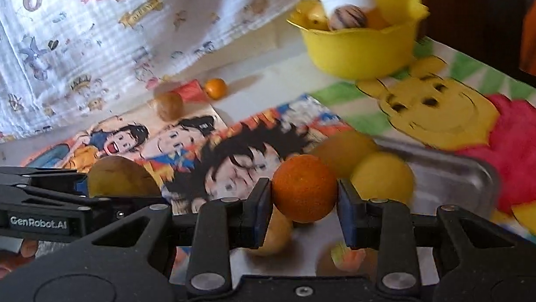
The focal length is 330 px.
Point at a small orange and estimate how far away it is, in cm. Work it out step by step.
Pixel: (304, 185)
Endpoints: (304, 154), (304, 222)
Size in the image = 222 - 154 = 68 px
Real size: about 3.0 cm
Depth = focal length * real size / size in the image = 330 * 3.0 / 68 = 14.6 cm
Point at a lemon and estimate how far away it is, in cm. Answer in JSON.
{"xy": [382, 175], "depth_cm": 25.0}
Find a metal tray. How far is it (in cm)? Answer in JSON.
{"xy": [466, 182], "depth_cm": 27.7}
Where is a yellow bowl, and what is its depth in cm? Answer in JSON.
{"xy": [352, 52], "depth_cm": 43.4}
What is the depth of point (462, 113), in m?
0.390
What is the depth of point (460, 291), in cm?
4.9
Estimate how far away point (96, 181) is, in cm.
19.5
